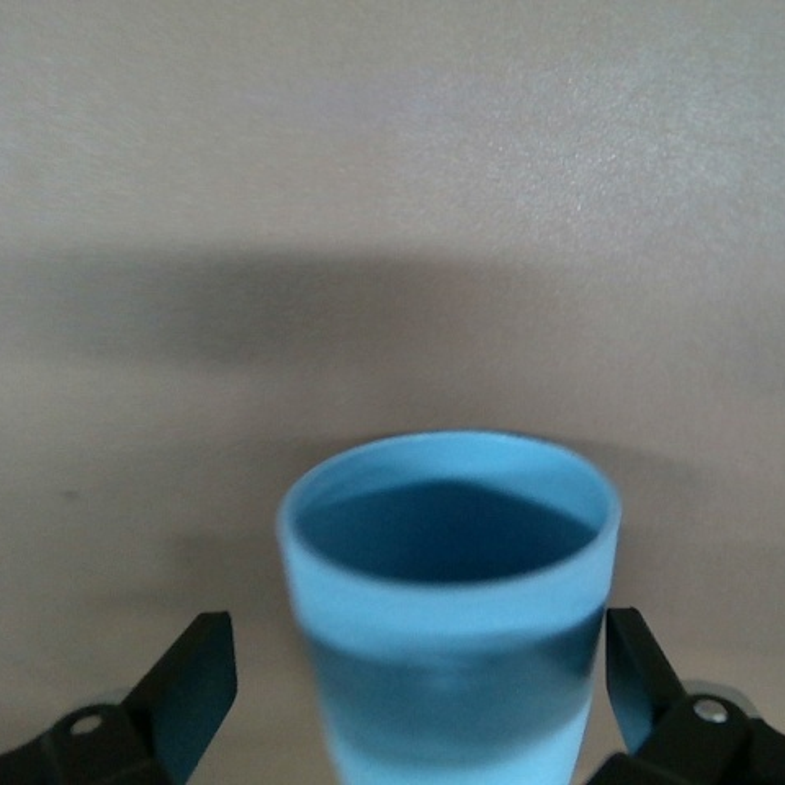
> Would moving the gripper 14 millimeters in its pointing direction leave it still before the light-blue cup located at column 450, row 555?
Yes
